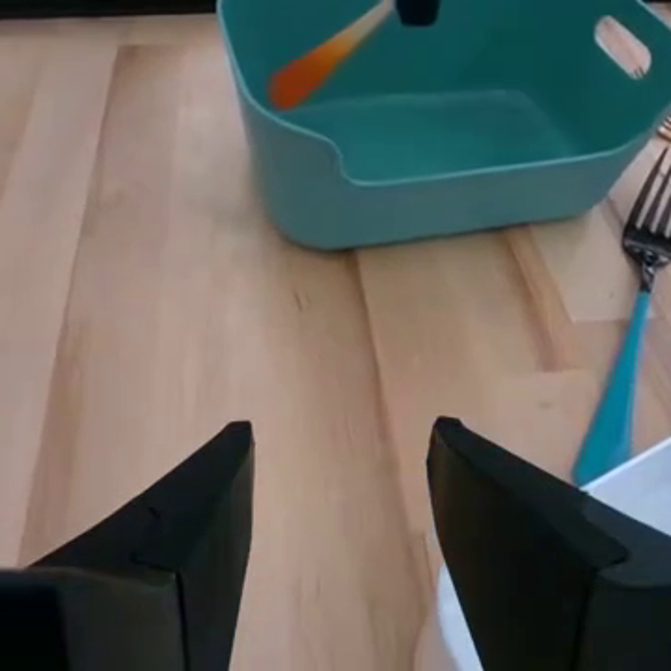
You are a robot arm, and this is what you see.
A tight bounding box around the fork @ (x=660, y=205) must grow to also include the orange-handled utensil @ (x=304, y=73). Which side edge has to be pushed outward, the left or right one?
left
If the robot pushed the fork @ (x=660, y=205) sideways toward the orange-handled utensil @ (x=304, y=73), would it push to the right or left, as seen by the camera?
left
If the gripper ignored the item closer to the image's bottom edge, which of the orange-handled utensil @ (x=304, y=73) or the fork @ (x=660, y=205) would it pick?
the orange-handled utensil
